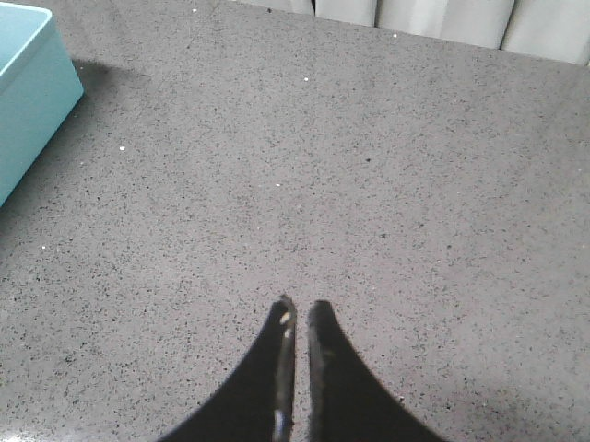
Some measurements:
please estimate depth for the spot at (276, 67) 21.8in.
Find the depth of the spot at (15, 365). 14.7in.
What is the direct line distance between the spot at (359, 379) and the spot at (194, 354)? 12.8in.
